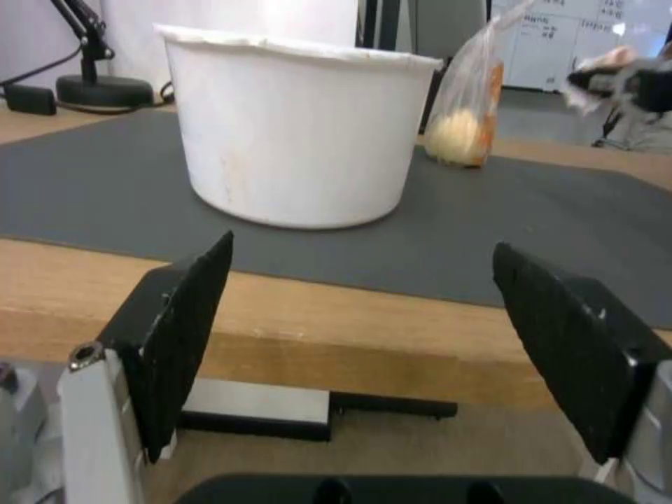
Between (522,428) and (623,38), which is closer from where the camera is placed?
(522,428)

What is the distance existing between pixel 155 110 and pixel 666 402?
1.990 feet

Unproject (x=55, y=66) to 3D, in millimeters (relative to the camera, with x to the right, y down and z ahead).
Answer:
(-603, -303, 724)

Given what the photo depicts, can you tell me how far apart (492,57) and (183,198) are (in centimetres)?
38.1

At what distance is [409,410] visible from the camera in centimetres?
125.6

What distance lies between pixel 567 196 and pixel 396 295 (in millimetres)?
307

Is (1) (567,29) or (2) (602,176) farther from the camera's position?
(1) (567,29)

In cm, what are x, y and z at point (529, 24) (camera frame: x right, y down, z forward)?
(147.7, -130.9, 255.9)

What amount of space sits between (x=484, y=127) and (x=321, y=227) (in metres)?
0.299

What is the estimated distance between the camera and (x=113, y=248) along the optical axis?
0.646 ft

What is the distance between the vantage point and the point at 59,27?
0.700 meters

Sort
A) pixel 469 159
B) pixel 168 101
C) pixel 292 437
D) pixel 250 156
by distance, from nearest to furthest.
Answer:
pixel 250 156 → pixel 469 159 → pixel 168 101 → pixel 292 437

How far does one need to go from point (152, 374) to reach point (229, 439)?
3.764 feet

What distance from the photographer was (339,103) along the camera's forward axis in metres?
0.197

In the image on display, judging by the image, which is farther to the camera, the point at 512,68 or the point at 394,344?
the point at 512,68

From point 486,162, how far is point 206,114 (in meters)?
0.392

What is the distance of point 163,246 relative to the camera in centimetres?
20.5

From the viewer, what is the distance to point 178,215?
0.788 ft

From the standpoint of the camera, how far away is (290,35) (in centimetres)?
74.0

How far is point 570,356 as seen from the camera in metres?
0.089

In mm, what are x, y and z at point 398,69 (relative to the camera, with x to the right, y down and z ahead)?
(39, -84, 206)

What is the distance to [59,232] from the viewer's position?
205 millimetres

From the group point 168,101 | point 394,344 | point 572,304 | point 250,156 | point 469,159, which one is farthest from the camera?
point 168,101
